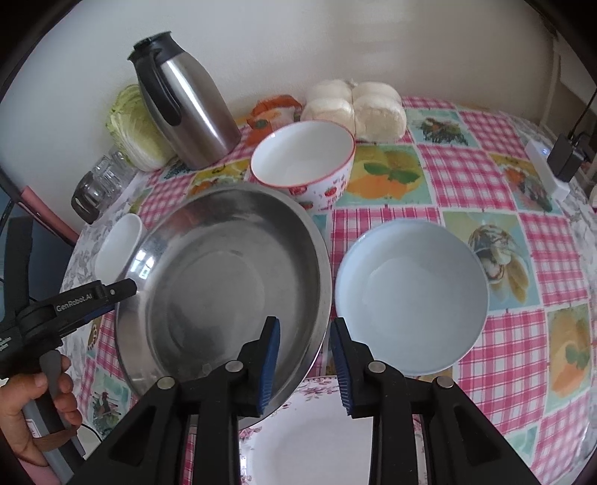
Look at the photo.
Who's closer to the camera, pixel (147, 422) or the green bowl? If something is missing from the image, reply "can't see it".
can't see it
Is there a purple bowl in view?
No
How far apart are pixel (274, 86) and the steel thermos at (190, 108) in real space, point to point? If something is missing from the image, reply "can't see it".
~218mm
Which is nearer in depth, the pale blue bowl or pixel (414, 209)? If something is missing from the image, reply "can't see it".
The pale blue bowl
